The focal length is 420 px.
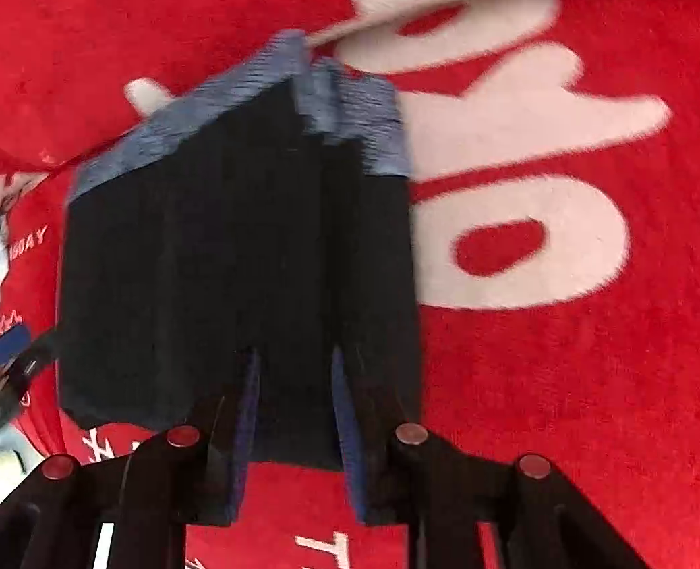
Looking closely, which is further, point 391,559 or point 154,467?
point 391,559

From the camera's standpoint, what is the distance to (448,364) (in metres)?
0.189

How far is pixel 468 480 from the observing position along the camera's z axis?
0.229 ft

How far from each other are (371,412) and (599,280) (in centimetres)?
12.4

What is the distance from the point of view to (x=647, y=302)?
145 mm

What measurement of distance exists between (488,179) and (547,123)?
1.60 inches

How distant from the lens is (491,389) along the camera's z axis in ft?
0.584

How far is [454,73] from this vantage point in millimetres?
194

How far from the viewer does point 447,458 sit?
76 millimetres

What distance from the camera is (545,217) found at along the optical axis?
6.69 inches

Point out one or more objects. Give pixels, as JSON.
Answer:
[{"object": "pants", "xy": [232, 251]}]

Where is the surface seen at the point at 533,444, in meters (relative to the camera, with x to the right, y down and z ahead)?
(0.084, 0.072, 0.166)

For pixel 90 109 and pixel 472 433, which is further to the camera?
pixel 90 109

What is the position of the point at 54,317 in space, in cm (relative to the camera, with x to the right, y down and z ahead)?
(-40.5, 5.5, 47.4)

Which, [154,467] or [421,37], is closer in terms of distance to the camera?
[154,467]

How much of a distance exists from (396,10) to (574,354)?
0.193 meters

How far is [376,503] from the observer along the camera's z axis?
2.83 inches
